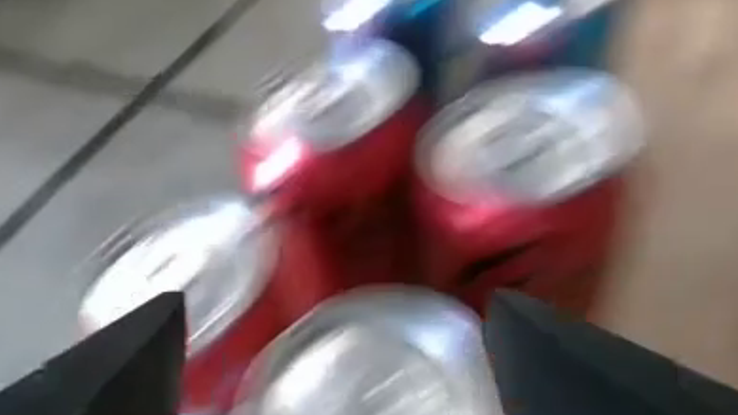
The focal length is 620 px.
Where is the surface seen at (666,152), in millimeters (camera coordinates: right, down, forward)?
(187, -35, 417)

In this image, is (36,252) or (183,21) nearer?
(36,252)

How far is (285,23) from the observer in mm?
2244

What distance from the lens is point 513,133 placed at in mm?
187

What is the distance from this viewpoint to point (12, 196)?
1714mm

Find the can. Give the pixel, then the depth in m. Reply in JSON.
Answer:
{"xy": [378, 398], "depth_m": 0.134}

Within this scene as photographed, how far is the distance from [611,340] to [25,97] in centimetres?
239.9

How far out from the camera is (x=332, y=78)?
21.6cm

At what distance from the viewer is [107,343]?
0.078 metres

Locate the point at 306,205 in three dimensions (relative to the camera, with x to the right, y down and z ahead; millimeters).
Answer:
(-21, -1, 206)

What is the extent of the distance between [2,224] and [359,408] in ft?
5.999

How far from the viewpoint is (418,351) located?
0.141 meters

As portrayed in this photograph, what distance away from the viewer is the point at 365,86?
0.690ft

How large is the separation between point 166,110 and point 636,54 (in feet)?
5.730

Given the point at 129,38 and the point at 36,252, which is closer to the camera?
the point at 36,252

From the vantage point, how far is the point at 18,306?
1433 mm

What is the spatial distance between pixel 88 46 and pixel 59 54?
0.117 metres

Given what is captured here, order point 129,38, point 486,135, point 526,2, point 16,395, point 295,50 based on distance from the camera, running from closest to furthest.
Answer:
1. point 16,395
2. point 486,135
3. point 526,2
4. point 295,50
5. point 129,38
